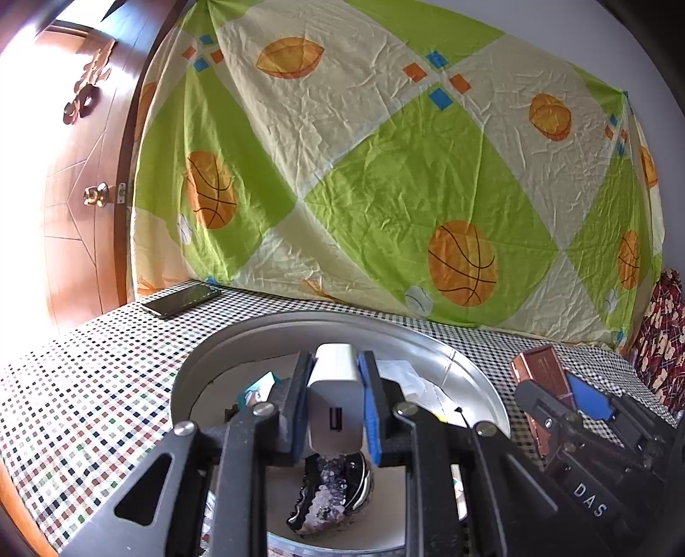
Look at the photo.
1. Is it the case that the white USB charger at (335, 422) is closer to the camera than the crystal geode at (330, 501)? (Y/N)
Y
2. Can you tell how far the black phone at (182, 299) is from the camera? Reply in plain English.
The range from the camera to the black phone at (182, 299) is 42.9 centimetres.
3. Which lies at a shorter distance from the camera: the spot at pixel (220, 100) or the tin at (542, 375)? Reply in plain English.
Checking the spot at pixel (220, 100) against the tin at (542, 375), the one with less depth is the tin at (542, 375).
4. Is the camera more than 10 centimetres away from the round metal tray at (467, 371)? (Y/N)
Y
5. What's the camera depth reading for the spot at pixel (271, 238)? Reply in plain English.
The distance from the camera to the spot at pixel (271, 238) is 49.2 centimetres.
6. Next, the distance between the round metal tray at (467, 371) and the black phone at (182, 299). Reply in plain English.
The actual distance between the round metal tray at (467, 371) and the black phone at (182, 299) is close to 46.7 centimetres.
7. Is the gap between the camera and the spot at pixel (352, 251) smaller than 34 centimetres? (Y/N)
N
